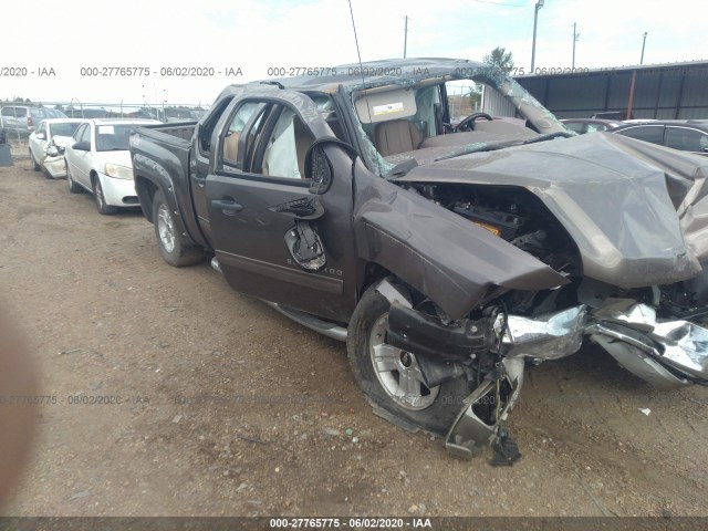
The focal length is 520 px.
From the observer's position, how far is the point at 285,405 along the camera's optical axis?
3205 mm

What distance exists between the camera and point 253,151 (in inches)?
147

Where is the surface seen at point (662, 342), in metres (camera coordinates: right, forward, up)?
(1.56, 2.64, -0.39)

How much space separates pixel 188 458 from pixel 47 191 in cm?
1017

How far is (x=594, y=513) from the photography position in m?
2.34

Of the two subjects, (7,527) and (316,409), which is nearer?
(7,527)

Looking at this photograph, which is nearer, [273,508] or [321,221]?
[273,508]

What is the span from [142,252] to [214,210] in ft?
9.91

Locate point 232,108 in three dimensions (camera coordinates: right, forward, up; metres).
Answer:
(-0.93, 4.00, 1.20)

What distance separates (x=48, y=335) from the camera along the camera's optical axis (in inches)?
165

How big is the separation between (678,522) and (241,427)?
7.21 feet

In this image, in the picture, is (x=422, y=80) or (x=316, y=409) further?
(x=422, y=80)

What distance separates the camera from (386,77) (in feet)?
12.0

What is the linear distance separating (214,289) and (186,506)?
2928 millimetres

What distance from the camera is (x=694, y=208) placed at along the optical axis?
2.87m

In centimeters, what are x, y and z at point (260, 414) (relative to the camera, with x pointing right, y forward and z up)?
(-56, 312, -89)

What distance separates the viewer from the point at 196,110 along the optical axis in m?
22.3

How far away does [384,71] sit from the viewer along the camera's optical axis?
3.81 meters

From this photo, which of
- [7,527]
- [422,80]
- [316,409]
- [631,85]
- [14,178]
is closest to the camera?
[7,527]

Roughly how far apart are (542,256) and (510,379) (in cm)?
68

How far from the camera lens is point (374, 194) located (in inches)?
115

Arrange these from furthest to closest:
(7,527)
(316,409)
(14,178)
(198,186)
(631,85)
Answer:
(631,85), (14,178), (198,186), (316,409), (7,527)

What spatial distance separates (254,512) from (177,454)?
2.13 ft
